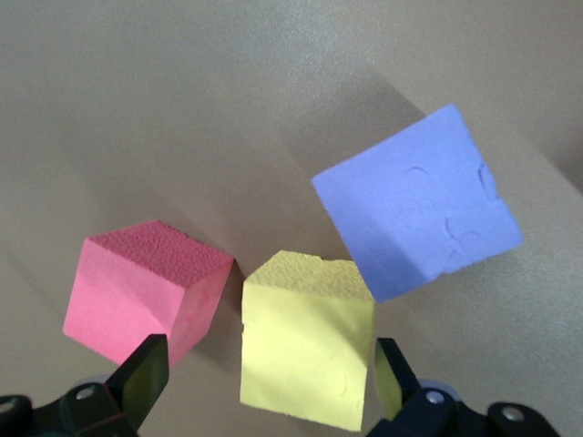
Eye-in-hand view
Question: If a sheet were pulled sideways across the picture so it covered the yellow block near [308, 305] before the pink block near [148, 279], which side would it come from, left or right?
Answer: right

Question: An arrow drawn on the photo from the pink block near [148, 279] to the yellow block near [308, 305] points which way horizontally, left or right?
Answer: right

